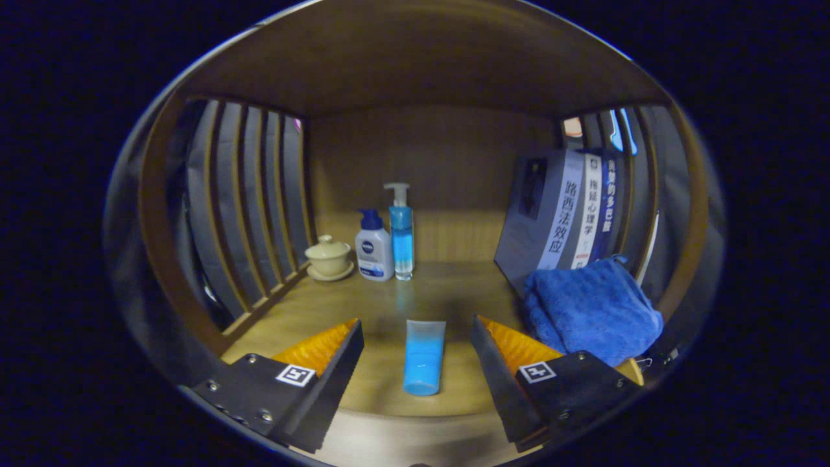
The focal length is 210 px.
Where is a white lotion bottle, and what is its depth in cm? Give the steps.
Location: (373, 240)
Edges: (355, 246), (391, 243)
Apparent size = √((391 - 355)² + (246 - 243)²) = 36 px
Physical size ≈ 6.1 cm
Depth = focal length × physical size / apparent size = 210 × 6.1 / 36 = 35.6 cm
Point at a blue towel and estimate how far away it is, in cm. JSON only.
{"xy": [589, 310], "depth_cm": 15.9}
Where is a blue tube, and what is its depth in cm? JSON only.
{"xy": [425, 331], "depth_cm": 20.8}
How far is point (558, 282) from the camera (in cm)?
20.8
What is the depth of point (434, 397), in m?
0.14
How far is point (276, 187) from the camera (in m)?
0.29
